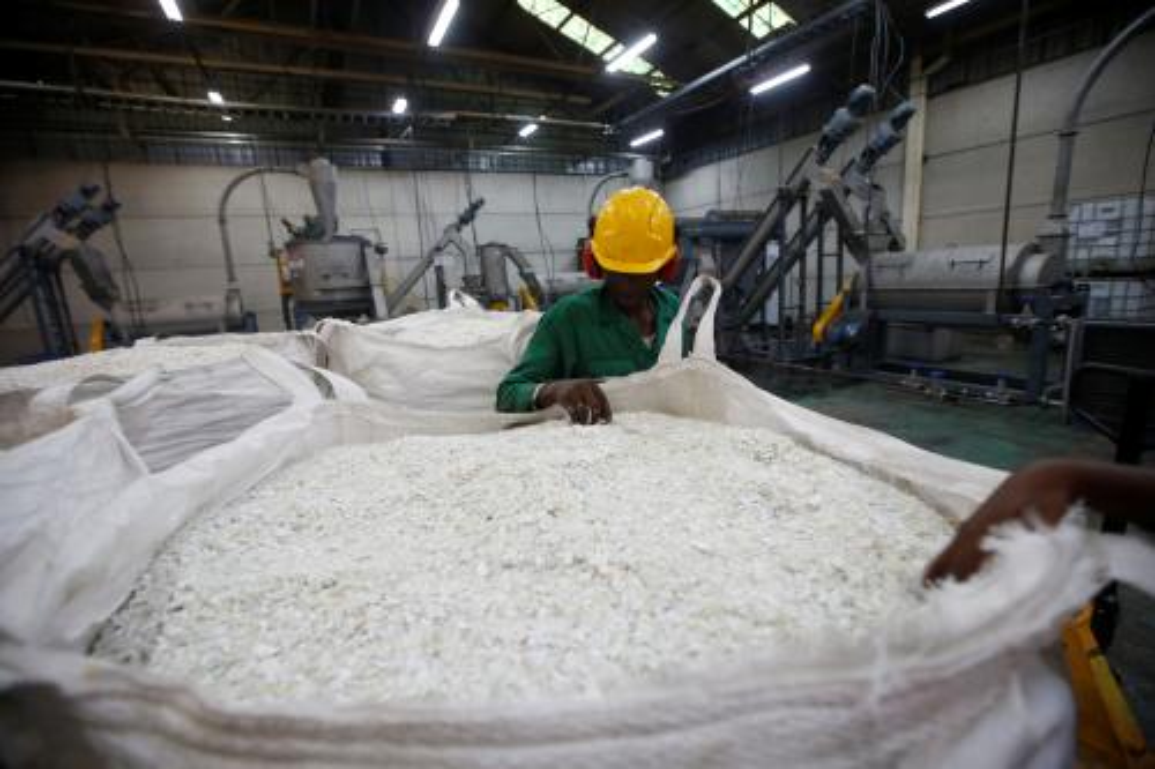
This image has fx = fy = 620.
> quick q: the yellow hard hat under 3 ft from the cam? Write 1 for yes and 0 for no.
0
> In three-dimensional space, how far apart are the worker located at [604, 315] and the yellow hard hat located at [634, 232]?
about 0.9 ft
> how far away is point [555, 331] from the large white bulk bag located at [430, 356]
about 2.2 ft
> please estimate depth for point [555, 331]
about 6.1 ft
